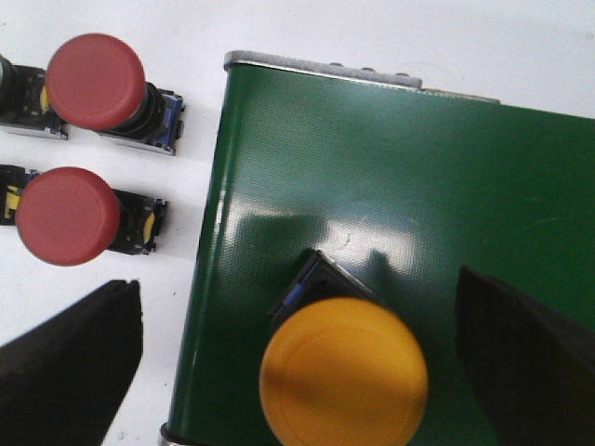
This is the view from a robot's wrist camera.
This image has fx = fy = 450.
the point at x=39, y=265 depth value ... 9.7 inches.
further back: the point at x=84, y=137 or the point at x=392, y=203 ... The point at x=84, y=137.
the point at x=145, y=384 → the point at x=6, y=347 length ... 7.6 inches.
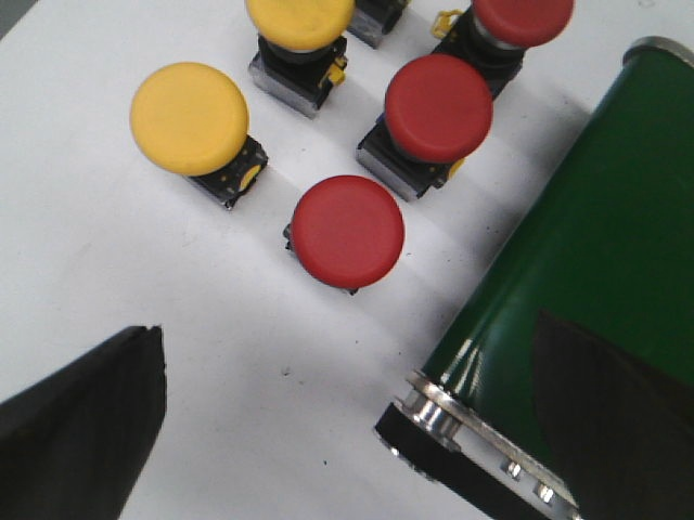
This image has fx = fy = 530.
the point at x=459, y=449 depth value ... 7.0 inches.
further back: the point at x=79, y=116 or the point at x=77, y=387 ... The point at x=79, y=116.
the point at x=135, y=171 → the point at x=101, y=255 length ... 1.6 inches.
